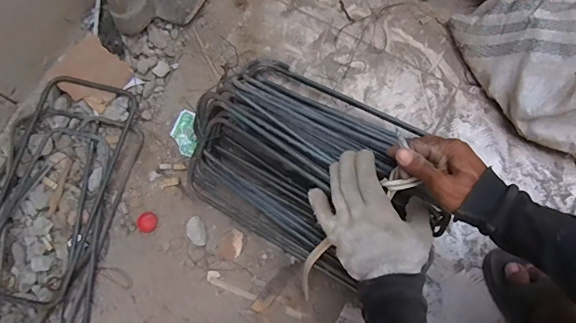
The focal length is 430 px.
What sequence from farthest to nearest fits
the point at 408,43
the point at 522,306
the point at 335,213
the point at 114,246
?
the point at 408,43, the point at 114,246, the point at 522,306, the point at 335,213

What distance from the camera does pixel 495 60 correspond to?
675mm

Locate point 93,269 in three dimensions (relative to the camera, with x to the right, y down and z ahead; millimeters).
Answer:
(-294, 163, 659)

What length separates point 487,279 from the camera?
0.632 m

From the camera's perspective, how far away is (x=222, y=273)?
25.97 inches

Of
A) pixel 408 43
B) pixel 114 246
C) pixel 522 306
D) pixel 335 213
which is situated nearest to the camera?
pixel 335 213

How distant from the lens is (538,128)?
0.647 meters

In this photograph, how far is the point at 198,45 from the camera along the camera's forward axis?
0.755 metres

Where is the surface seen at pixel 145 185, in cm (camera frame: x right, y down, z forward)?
(-23.0, 3.9, 70.2)

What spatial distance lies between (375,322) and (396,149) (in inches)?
7.18

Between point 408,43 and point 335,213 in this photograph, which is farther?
point 408,43

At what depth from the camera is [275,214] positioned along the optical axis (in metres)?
0.648

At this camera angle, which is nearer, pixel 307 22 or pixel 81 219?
pixel 81 219

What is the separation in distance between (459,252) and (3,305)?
681 mm

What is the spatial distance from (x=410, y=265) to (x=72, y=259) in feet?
1.642

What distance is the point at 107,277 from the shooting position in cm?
66.3

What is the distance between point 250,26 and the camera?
771 millimetres

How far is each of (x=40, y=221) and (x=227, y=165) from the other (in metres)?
0.311

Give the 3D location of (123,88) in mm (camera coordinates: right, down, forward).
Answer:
(-272, -121, 719)

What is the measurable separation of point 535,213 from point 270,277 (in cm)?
39.0

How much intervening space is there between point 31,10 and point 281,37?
1.299 ft

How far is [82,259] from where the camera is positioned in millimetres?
660

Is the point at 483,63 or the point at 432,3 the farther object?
the point at 432,3
